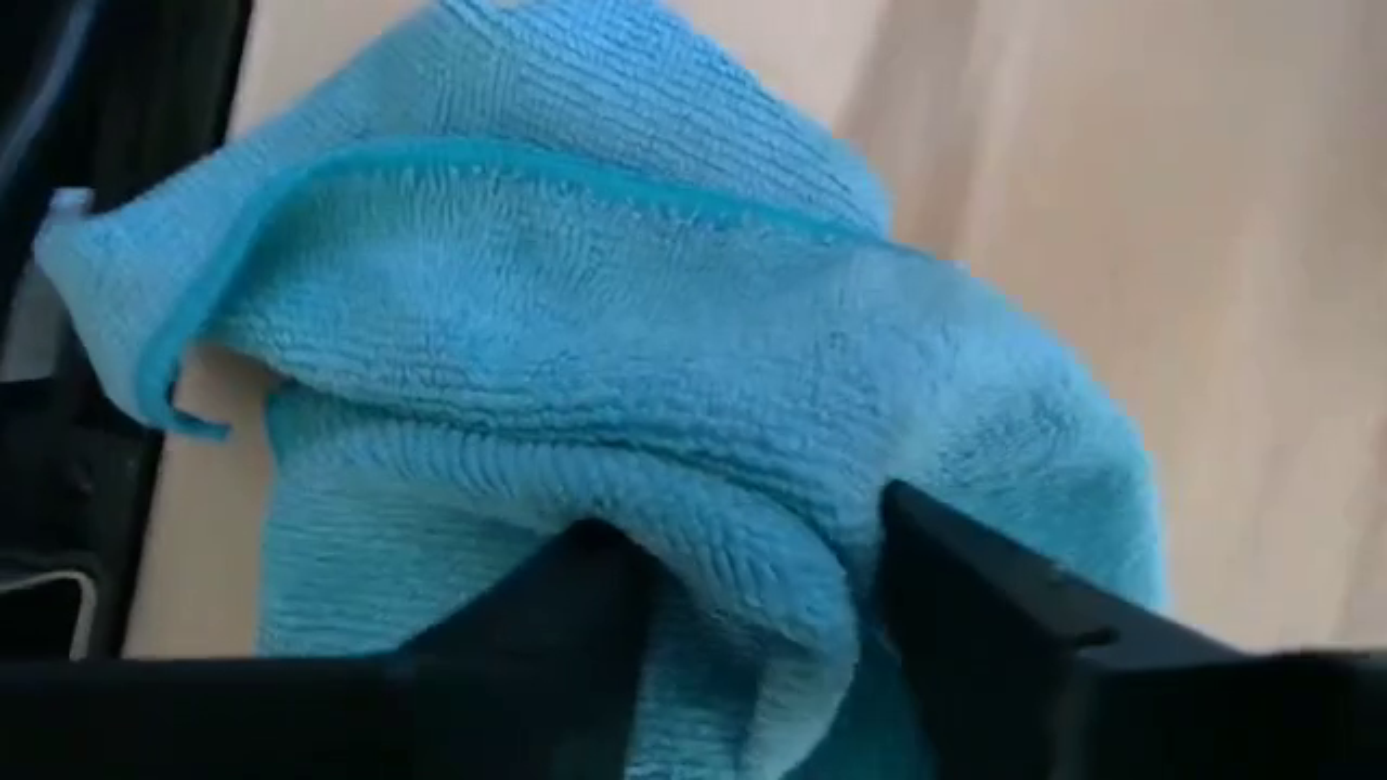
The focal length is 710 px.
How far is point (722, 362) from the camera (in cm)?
9.2
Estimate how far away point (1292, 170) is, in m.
0.13
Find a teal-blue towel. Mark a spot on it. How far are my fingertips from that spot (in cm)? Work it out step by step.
Where the fingertips would meet: at (774, 511), depth: about 10.9 cm
Teal-blue towel: at (649, 326), depth: about 9.6 cm
Forward = object depth - fingertip depth = 9.6 - 10.9 = -1.3 cm
Right of the fingertips: about -1.8 cm
Down from the fingertips: about -2.7 cm
Straight-line distance = sqrt(forward^2 + right^2 + down^2) = sqrt((-1.3)^2 + (-1.8)^2 + (-2.7)^2) = 3.5 cm
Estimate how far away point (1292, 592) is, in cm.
12.9
